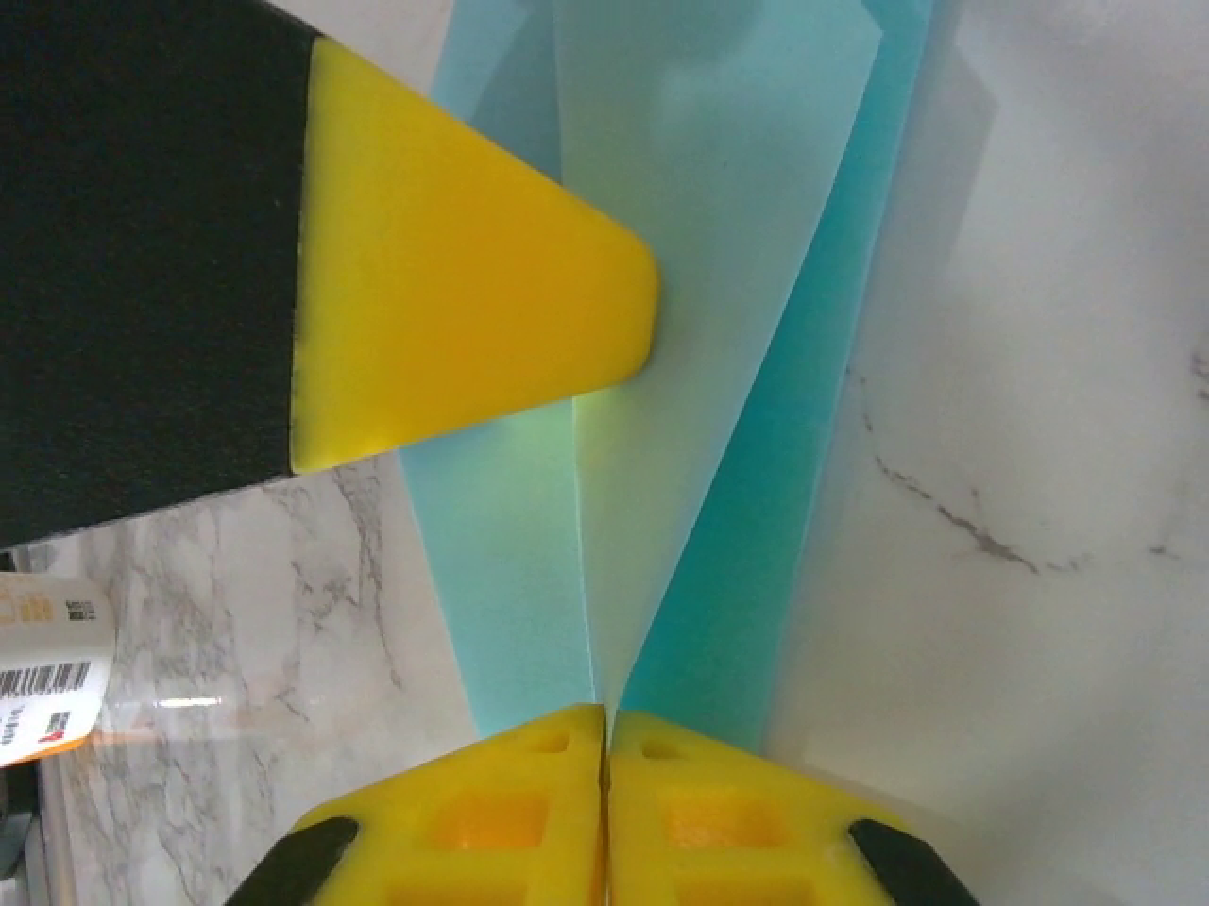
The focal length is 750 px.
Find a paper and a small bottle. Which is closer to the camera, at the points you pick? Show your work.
Paper: at (707, 665), depth ≈ 9.0 cm
Small bottle: at (57, 621), depth ≈ 24.9 cm
Compare the depths: 9.0 < 24.9
Answer: paper
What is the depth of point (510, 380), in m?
0.072
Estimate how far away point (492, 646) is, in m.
0.120
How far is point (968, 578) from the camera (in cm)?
7.3
